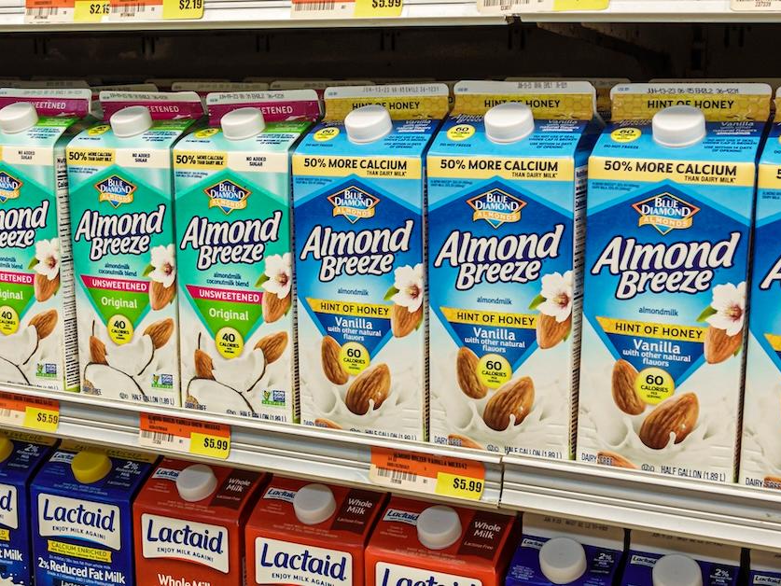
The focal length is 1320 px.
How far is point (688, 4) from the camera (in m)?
0.731
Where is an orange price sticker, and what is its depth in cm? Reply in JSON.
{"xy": [427, 473], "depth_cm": 85.2}
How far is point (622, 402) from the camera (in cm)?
80.0
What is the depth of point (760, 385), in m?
0.771
